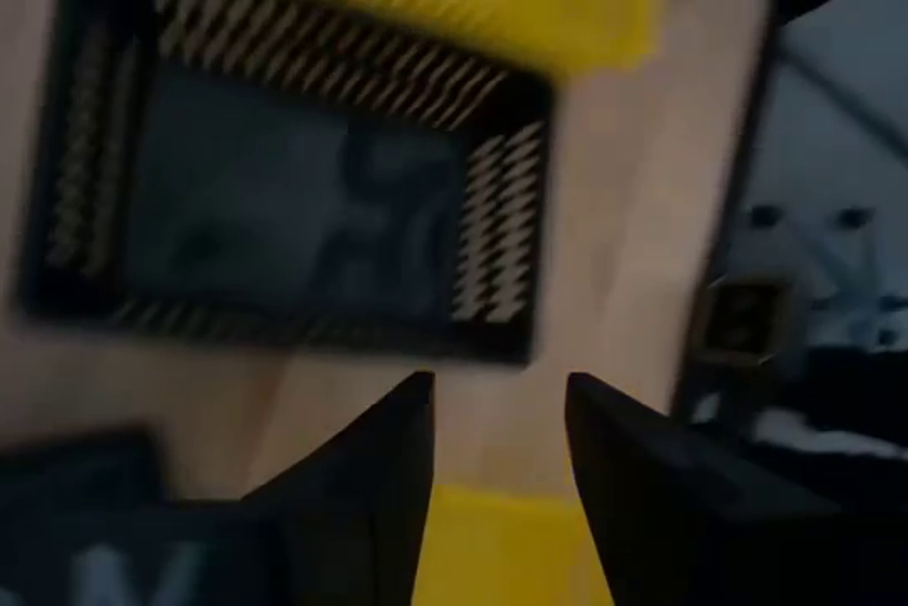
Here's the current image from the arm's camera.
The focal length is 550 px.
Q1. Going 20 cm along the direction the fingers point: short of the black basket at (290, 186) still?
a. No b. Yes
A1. a

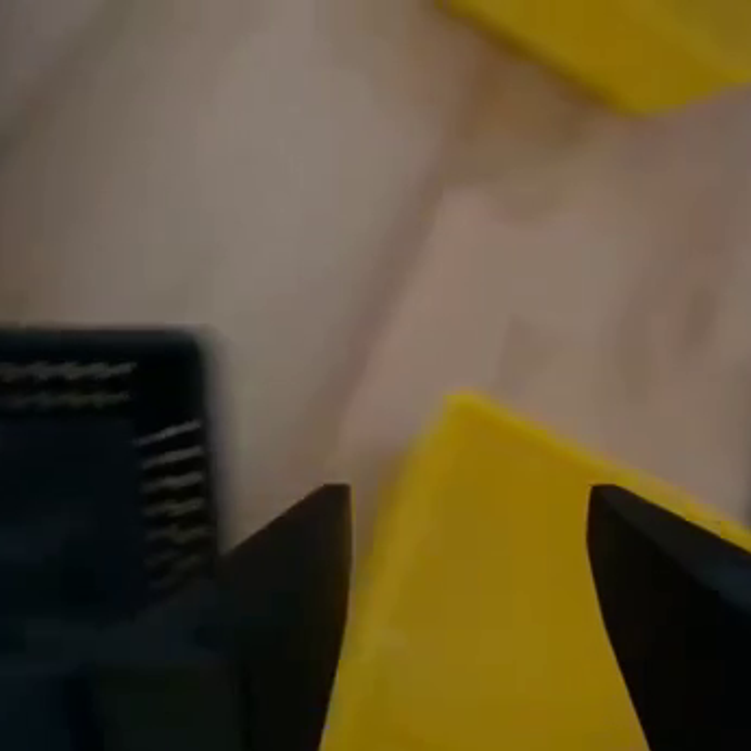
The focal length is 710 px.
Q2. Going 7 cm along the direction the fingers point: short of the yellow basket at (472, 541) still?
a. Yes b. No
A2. a

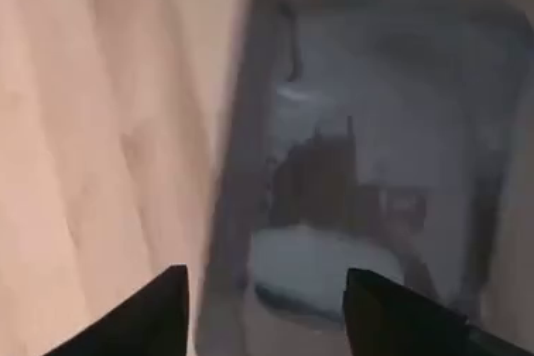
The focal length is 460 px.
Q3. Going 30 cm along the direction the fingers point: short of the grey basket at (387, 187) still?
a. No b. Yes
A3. a

